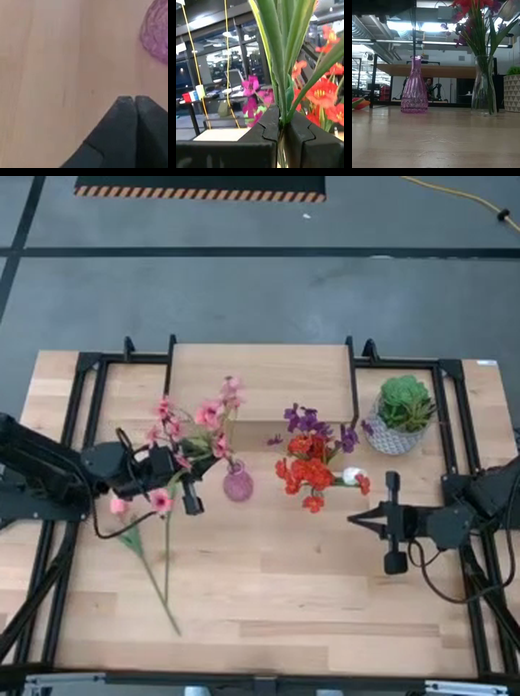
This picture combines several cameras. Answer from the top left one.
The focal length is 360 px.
From the camera, how far is point (74, 83)?

12.3 in

Roughly how far is point (44, 58) from point (74, 83) in the actual scene?

1.4 in

Tell me which of point (164, 68) and point (6, 84) is more distant from the lens.

point (164, 68)

Which is nearer to us in this shot, point (67, 121) or point (131, 32)?

point (67, 121)

How far apart, point to point, are point (64, 80) and point (164, 68)?

4.0 in

What is the distance between the camera and point (44, 58)?

12.8 in

I want to know how far point (6, 84) is from point (67, 121).

2.3 in

What's the distance from my viewpoint to point (64, 80)?

12.3 in

